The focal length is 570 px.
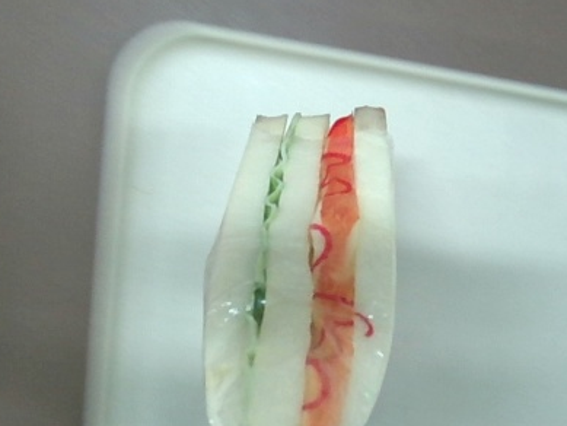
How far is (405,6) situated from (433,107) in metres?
0.047

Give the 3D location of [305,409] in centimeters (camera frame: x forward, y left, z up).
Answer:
(12.7, -0.5, -4.5)

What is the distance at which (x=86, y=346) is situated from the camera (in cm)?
29.3

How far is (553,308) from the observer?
0.914ft

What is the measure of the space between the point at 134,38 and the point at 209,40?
0.034 m

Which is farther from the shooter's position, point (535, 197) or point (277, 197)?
point (535, 197)

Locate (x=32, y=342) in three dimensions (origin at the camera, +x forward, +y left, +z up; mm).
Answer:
(294, 128, -66)

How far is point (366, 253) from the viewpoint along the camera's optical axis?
0.154 metres

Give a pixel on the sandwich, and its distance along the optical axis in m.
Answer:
[299, 326], 0.138 m

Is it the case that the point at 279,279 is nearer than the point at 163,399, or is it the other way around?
the point at 279,279

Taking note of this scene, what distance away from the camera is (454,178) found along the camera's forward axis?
27.4cm

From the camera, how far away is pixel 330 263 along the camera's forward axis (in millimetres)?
150

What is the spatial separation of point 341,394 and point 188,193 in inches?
6.66

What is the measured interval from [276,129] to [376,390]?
96 millimetres

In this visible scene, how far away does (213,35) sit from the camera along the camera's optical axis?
0.273 meters

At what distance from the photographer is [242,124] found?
0.276 m

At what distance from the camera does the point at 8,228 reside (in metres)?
0.288

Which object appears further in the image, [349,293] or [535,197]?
[535,197]
